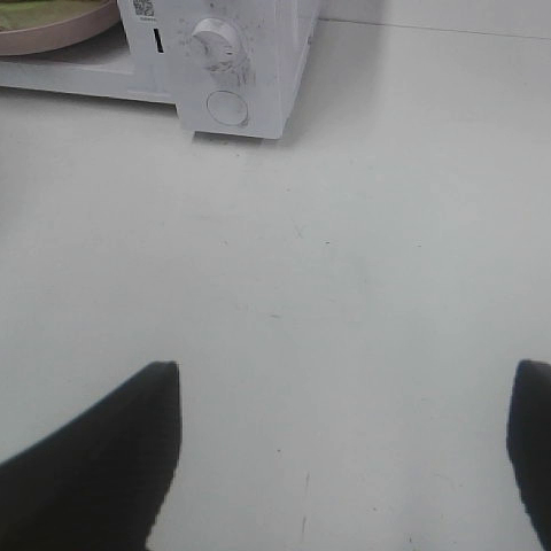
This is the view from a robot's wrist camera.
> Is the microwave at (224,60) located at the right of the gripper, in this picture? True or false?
False.
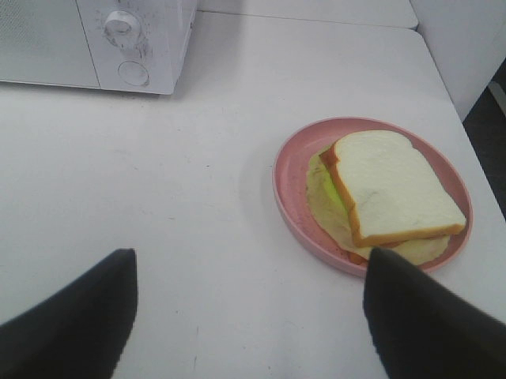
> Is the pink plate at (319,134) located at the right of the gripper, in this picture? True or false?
True.
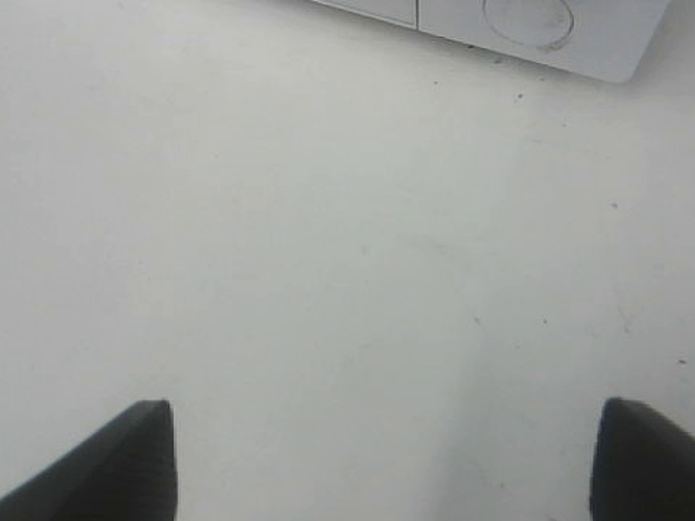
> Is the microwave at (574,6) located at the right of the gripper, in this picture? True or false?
True.
